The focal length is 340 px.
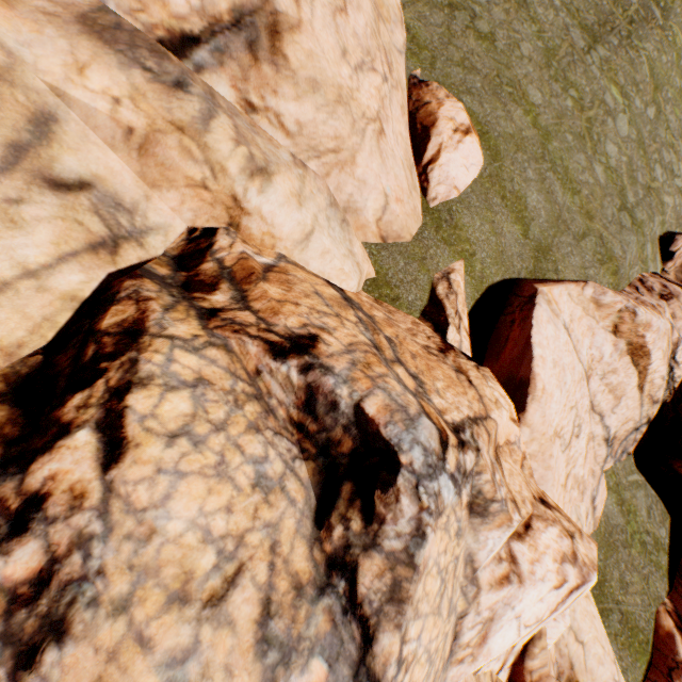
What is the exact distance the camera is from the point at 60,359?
10.4ft

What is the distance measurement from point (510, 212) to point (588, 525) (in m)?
9.86

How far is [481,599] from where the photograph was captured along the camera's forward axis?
408 cm

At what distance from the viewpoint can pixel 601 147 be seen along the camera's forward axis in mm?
13188

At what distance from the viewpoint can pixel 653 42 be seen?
52.2ft

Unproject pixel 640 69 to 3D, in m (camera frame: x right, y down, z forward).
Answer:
(13.29, -12.02, 15.11)

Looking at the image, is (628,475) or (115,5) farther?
(628,475)

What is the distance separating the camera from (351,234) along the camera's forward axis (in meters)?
7.03

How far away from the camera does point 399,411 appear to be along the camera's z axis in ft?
11.9

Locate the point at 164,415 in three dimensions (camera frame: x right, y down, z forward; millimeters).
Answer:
(-1423, 598, 2752)

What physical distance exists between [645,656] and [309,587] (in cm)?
1331

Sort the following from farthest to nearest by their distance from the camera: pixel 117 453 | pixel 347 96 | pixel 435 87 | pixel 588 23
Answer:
pixel 588 23
pixel 435 87
pixel 347 96
pixel 117 453

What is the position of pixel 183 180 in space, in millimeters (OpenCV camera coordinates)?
(-2137, -2181, 4637)

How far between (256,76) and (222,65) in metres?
0.62

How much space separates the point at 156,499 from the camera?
2.40m

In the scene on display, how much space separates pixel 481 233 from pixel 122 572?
33.0ft

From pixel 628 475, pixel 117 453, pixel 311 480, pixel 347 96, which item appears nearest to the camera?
pixel 117 453

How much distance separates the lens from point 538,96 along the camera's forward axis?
12.2m

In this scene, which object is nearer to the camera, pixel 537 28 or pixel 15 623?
pixel 15 623

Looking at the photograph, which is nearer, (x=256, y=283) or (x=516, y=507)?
(x=256, y=283)

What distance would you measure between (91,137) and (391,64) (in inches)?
326

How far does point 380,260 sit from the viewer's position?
793 centimetres

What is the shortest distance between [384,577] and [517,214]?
1068cm
